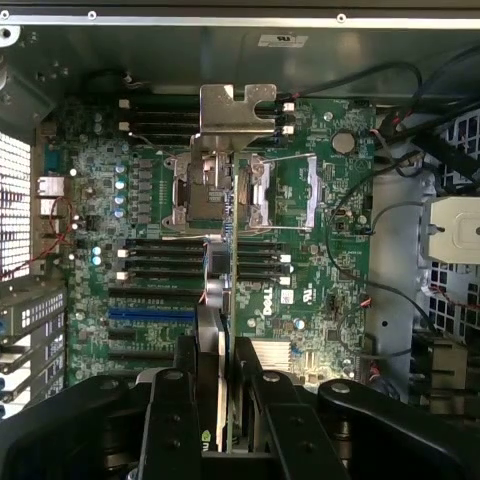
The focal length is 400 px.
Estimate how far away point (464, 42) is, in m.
0.228
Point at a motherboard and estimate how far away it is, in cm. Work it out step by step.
Location: (145, 214)
Edge pixels: (65, 239), (368, 243)
Size in pixels = sqrt((368 - 65)^2 + (243 - 239)^2) = 303 px
Actual size: about 28.4 cm
Depth = focal length * actual size / size in pixels = 400 * 28.4 / 303 = 37.5 cm
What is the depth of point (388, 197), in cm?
37.1
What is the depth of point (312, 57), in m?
0.276
